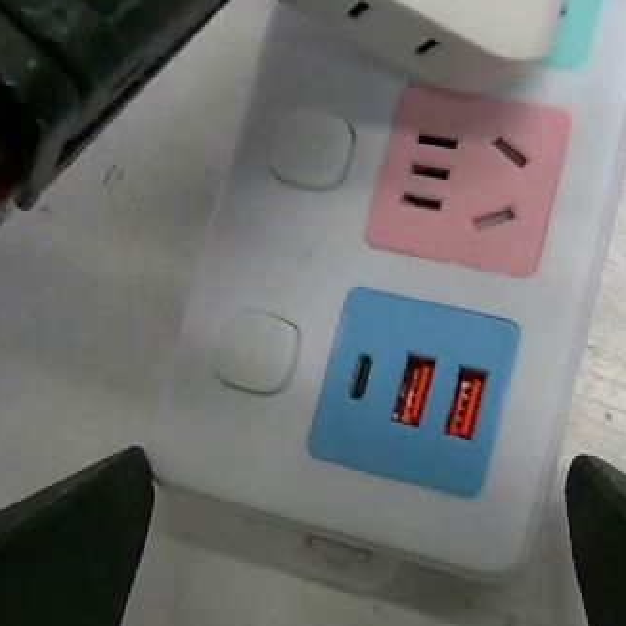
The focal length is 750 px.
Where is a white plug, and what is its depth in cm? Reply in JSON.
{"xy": [454, 0], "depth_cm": 11.3}
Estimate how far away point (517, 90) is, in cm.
14.3
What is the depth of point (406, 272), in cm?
14.4
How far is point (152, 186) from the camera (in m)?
0.187
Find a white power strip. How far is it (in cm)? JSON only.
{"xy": [391, 307], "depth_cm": 14.4}
